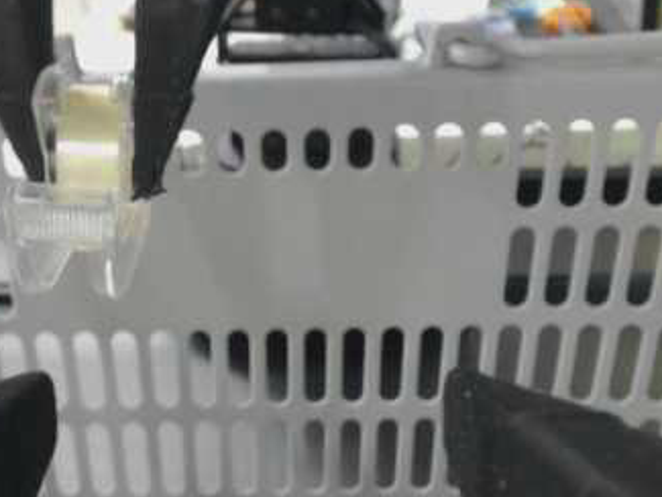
Input: So how far away from us is the spot at (182, 422) in this picture? In centimeters, please. Roughly is fine.
Output: 43
Input: Distance from camera: which is greater, the spot at (25, 406) or the spot at (108, 473)?
Output: spot at (108, 473)
Input: Give me the range from the camera to the spot at (17, 322). In centimeters, please. Roughly is fine.
Output: 42
